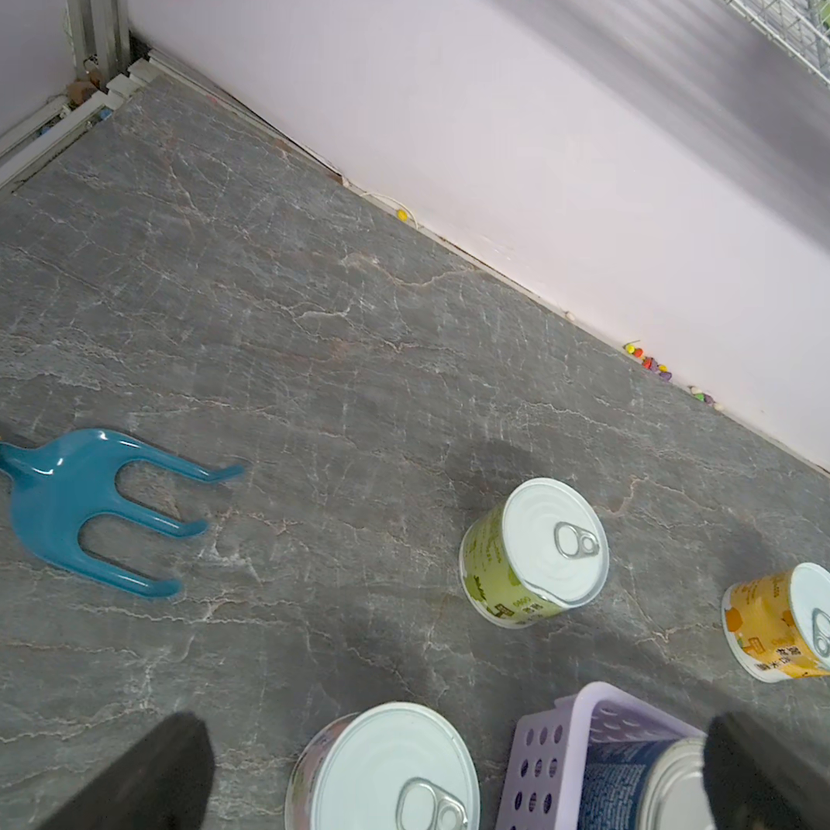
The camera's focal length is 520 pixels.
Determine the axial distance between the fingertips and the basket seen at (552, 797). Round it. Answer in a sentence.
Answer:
Ignoring sideways offset, the basket seen at (552, 797) is ahead of the fingertips along the gripper's pointing direction by 8 cm.
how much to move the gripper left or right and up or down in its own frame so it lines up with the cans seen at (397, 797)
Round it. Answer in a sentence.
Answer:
To center the cans seen at (397, 797) on the tool axis, the gripper moves 2 cm to the left and 14 cm down.
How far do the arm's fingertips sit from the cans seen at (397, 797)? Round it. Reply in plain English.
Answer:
Straight-line range from the fingertips to the cans seen at (397, 797): 16 cm.
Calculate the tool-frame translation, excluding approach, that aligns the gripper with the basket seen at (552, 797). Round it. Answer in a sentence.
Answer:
You point straight at the basket seen at (552, 797) after moving 5 cm to the right and 15 cm down.
